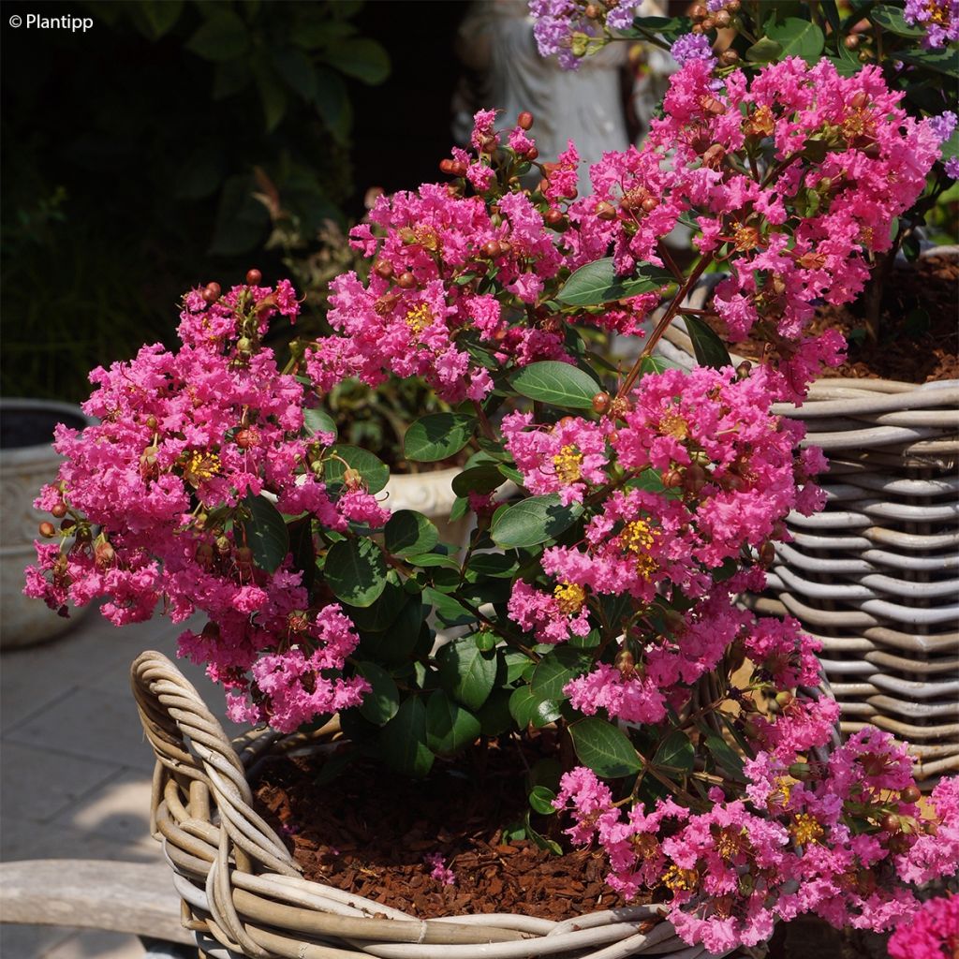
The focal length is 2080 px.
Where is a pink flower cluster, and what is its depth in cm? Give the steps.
Pixel: (200, 501)
Opposite edges: (185, 297), (277, 727)
Size in the image = √((277 − 185)² + (727 − 297)²) = 440 px
Real size ≈ 23.8 cm
Distance from the camera = focal length × real size / size in the image = 2080 × 23.8 / 440 = 112.5 cm
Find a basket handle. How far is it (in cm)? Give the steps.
Pixel: (201, 761)
Opposite edges: (136, 657), (271, 871)
Size in the image = √((271 − 136)² + (871 − 657)²) = 253 px
Real size ≈ 14.1 cm
Distance from the camera = focal length × real size / size in the image = 2080 × 14.1 / 253 = 115.9 cm
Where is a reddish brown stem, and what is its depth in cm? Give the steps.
Pixel: (666, 322)
Opposite edges: (617, 395), (710, 253)
Size in the image = √((710 − 617)² + (395 − 253)²) = 170 px
Real size ≈ 9.3 cm
Distance from the camera = focal length × real size / size in the image = 2080 × 9.3 / 170 = 113.8 cm
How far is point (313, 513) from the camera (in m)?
1.183
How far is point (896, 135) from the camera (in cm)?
110.8
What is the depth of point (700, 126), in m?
1.126
